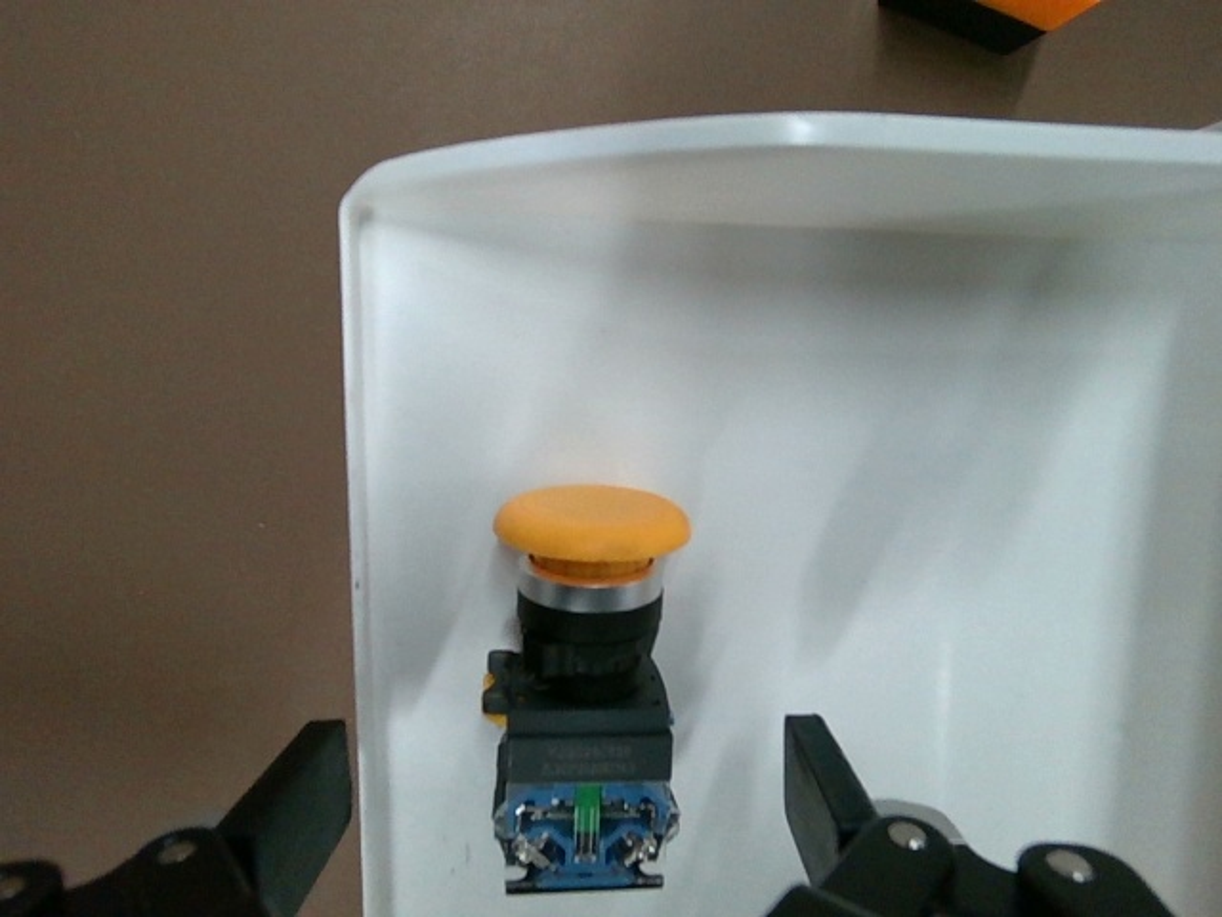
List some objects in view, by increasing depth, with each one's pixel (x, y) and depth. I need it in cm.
1. orange and black object: [583, 799]; 14.8 cm
2. orange push button switch: [579, 533]; 15.1 cm
3. white plastic bin: [932, 405]; 18.3 cm

